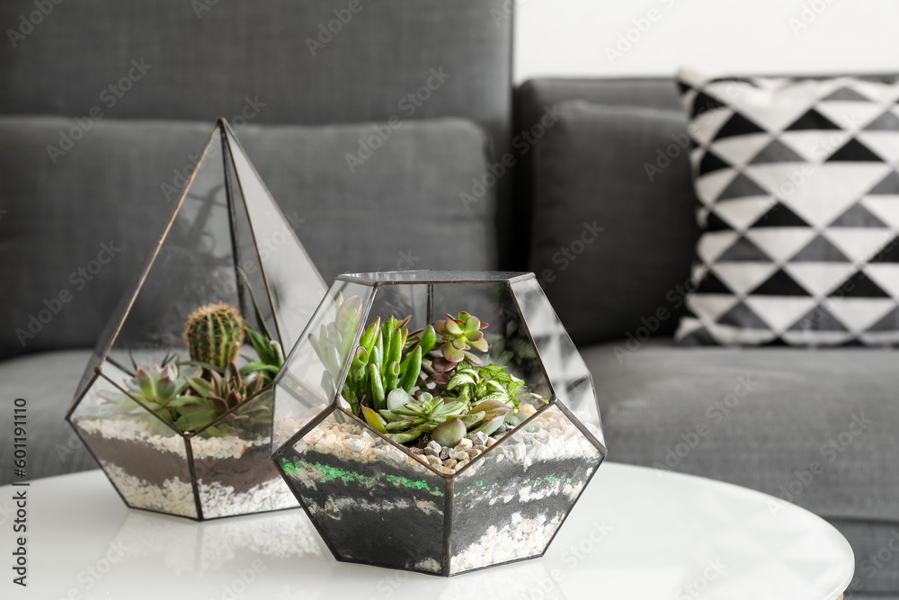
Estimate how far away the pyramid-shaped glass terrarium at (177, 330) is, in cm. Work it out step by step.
Edges: (224, 119), (169, 513)
True size: about 33.2 cm
Size in the image = sqrt((224 - 169)^2 + (513 - 119)^2) = 398 px
Focal length: about 750 px
Depth = focal length * true size / size in the image = 750 * 33.2 / 398 = 62.6 cm
